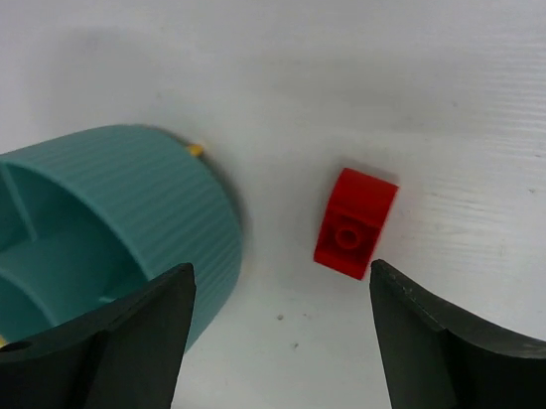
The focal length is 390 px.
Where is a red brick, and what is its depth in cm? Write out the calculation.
Position in the image: (354, 222)
Edge pixels: (334, 269), (370, 176)
Apparent size = √((370 − 334)² + (269 − 176)²) = 100 px
True size ≈ 5.8 cm
Depth = focal length × true size ÷ apparent size = 390 × 5.8 ÷ 100 = 22.6 cm
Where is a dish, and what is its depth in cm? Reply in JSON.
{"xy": [125, 210], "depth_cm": 17.5}
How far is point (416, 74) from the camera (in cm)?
18.6
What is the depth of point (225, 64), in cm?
21.9
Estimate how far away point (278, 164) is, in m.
0.235
